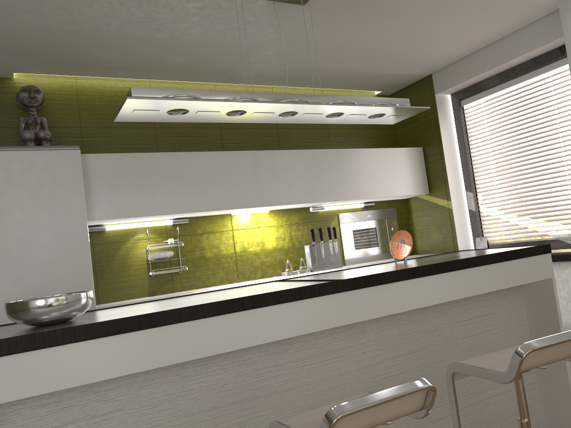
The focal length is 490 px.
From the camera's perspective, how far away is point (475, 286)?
2558mm

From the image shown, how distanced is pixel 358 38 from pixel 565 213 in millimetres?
1975

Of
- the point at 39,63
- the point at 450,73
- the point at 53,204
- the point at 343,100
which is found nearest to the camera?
the point at 343,100

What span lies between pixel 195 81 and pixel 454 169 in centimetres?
235

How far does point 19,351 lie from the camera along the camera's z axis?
1.57m

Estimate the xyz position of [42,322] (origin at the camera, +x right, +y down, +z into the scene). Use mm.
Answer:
(-893, 400, 1815)

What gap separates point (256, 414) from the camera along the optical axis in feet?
6.99

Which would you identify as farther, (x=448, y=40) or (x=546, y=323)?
(x=448, y=40)

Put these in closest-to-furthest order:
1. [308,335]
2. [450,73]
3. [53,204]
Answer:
[308,335]
[53,204]
[450,73]

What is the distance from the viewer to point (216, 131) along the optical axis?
3954 millimetres

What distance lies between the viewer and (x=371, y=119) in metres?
2.89

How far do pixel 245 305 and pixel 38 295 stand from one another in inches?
59.9

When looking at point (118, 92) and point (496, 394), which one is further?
point (118, 92)

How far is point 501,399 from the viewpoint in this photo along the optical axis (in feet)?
9.28

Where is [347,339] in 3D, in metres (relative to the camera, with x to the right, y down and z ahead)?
(0.30, 0.61, 2.39)

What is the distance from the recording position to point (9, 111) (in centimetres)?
327

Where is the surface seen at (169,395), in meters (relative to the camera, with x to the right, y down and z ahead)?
(-0.46, 0.72, 1.97)

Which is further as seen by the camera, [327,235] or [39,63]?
[327,235]

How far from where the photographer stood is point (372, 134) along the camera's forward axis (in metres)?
4.71

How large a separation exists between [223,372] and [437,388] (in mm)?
1218

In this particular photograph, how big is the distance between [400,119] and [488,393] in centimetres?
166

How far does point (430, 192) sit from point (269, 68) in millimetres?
1867

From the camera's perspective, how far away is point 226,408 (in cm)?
207
